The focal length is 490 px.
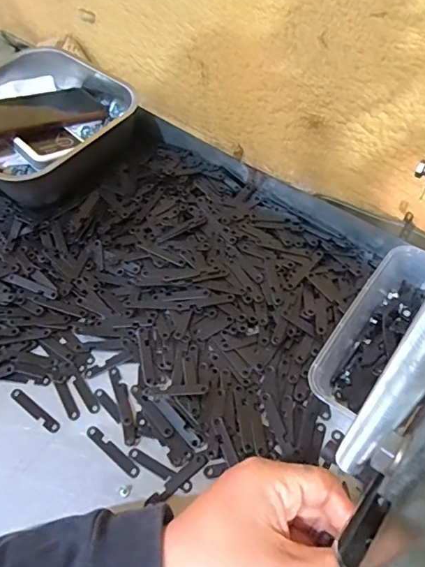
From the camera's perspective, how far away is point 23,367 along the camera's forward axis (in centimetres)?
41.0

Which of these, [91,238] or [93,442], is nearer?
[93,442]

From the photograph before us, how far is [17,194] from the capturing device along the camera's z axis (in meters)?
0.496

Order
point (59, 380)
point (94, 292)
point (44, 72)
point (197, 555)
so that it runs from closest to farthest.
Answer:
point (197, 555) < point (59, 380) < point (94, 292) < point (44, 72)

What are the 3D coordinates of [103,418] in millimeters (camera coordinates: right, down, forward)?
(-84, 103, 382)

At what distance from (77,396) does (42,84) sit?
15.36 inches

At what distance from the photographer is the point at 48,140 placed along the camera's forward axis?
1.652 feet

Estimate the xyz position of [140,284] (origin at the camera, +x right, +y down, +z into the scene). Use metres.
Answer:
(-0.065, 0.001, 0.445)

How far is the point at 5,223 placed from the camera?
1.591ft

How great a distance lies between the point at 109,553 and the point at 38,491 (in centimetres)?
12.7

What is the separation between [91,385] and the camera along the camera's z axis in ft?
1.308

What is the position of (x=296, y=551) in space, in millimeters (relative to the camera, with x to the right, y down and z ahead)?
(42, 134, 249)

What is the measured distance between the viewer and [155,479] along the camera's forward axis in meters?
0.354

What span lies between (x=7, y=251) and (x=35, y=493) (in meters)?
0.221

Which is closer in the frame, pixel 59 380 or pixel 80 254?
pixel 59 380

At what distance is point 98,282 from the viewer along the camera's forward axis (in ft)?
1.469

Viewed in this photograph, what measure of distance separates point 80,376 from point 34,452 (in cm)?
6.4

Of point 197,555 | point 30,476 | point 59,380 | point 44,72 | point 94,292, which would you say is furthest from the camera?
point 44,72

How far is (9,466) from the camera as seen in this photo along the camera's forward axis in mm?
367

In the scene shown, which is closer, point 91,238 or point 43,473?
point 43,473

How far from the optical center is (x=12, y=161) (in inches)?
19.46

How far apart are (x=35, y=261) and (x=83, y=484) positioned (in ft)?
0.684

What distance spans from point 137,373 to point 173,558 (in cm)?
17.2
